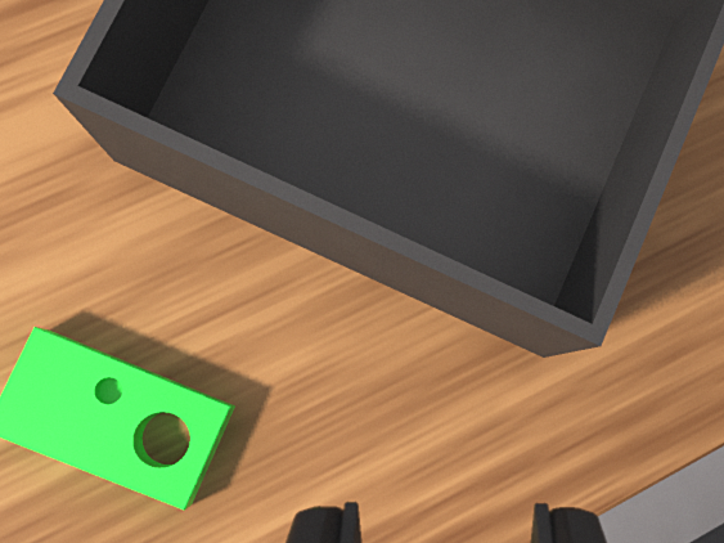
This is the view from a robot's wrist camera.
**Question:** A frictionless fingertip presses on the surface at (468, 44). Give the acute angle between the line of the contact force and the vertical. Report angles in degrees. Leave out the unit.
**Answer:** 0

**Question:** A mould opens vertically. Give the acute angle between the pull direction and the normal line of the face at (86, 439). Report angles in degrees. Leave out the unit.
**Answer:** 0

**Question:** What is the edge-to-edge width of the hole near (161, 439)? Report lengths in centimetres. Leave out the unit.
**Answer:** 2.3

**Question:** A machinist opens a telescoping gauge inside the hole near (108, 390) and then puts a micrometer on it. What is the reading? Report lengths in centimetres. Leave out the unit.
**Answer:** 1.1

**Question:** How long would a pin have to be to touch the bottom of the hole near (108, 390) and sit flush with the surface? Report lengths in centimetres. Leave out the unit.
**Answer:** 0.8

